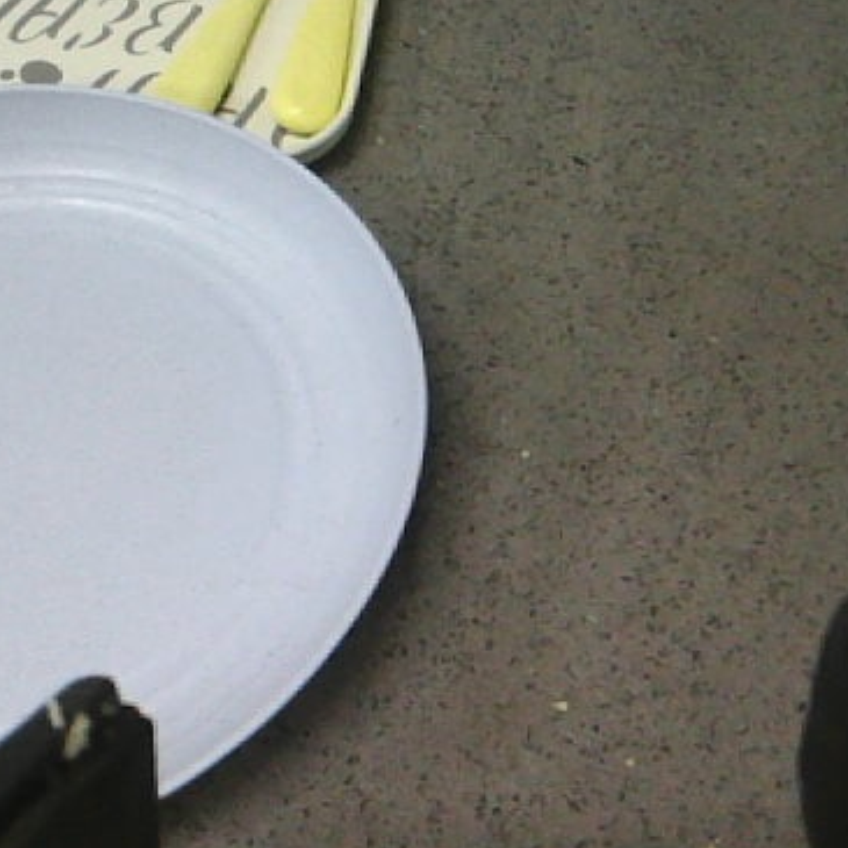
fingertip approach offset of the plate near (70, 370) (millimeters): 206
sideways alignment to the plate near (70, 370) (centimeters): left 11
